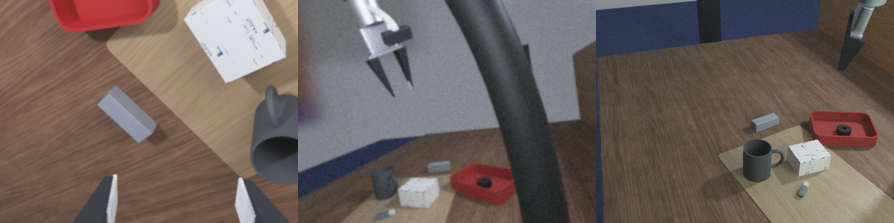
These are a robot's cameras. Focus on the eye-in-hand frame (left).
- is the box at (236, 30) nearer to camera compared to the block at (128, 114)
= Yes.
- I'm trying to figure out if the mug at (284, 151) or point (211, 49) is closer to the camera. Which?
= point (211, 49)
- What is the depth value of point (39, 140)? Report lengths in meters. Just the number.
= 0.669
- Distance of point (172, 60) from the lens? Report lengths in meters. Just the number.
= 0.481
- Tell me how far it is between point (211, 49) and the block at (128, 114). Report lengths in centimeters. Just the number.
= 17.9
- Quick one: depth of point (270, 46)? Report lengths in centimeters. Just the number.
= 37.5
